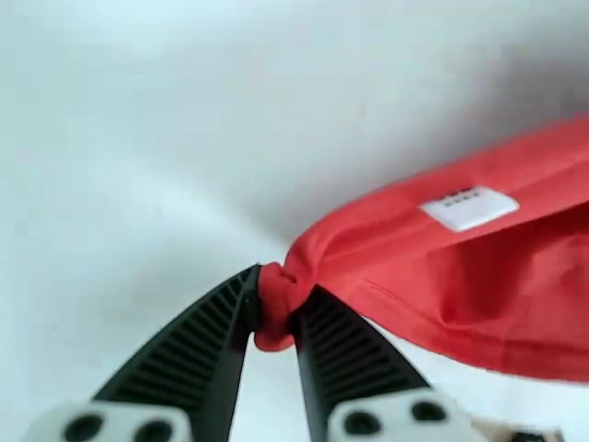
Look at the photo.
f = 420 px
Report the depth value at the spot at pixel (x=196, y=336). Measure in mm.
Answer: The spot at pixel (x=196, y=336) has a depth from the camera of 100 mm.
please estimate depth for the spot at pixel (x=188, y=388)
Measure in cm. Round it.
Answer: The z-distance from the camera to the spot at pixel (x=188, y=388) is 8 cm.
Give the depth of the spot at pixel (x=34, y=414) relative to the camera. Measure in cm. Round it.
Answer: Measured from the camera, the spot at pixel (x=34, y=414) is 29 cm away.
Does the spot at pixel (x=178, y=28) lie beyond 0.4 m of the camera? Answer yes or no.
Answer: No.
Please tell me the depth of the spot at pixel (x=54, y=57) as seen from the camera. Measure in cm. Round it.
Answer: Relative to the camera, the spot at pixel (x=54, y=57) sits at a depth of 20 cm.
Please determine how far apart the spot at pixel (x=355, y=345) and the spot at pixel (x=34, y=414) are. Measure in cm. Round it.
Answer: Measured in 3D, the distance from the spot at pixel (x=355, y=345) to the spot at pixel (x=34, y=414) is 29 cm.
